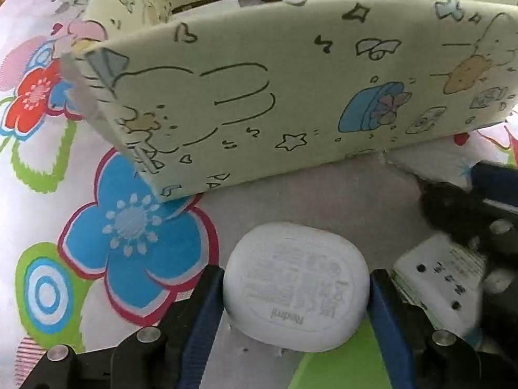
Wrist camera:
Q: If the centre marker had to be moved to sit on the white power strip, should the marker go left or right?
A: right
Q: To centre the white power strip in a zoomed-in view, which direction should the view window pan, right or left?
A: right
